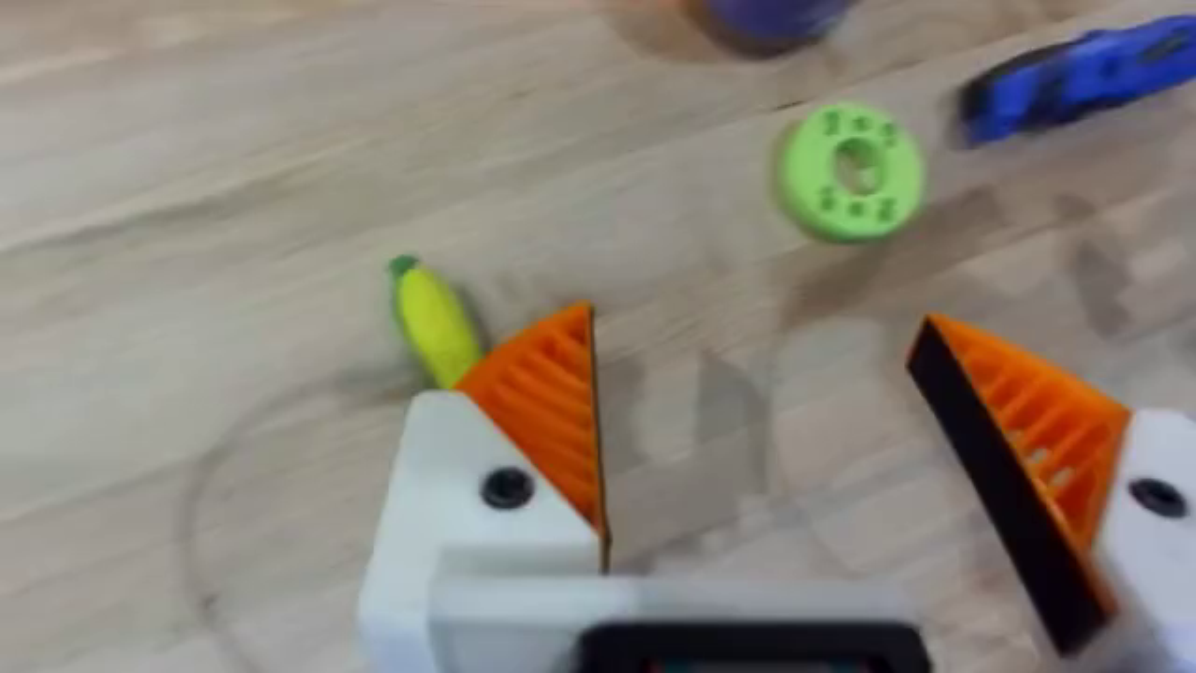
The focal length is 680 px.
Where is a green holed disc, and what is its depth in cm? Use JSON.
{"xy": [849, 161], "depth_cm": 47.1}
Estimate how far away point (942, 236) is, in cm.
46.8
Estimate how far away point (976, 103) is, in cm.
48.8
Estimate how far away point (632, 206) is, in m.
0.440
